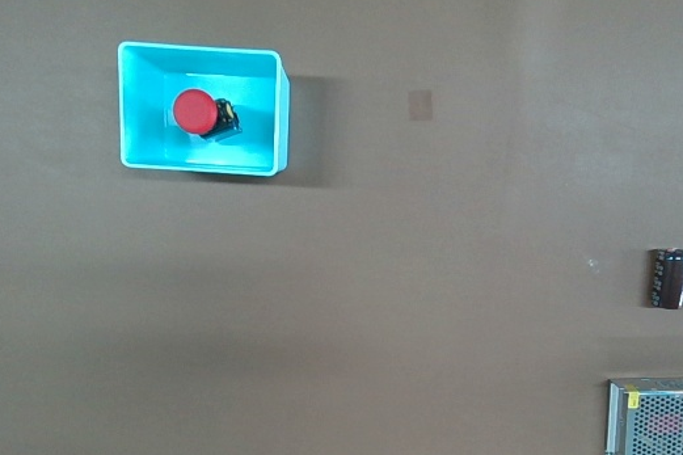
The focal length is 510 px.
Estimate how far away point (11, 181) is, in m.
0.537
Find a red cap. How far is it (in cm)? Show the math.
Location: (195, 109)
Edge pixels: (195, 89), (195, 133)
Apparent size = 133 − 89 = 44 px
Actual size ≈ 3.7 cm
Depth = focal length × actual size / apparent size = 510 × 3.7 / 44 = 42.9 cm
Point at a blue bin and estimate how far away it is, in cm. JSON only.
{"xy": [155, 70], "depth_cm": 49.8}
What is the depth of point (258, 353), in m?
0.567
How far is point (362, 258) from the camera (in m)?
0.548
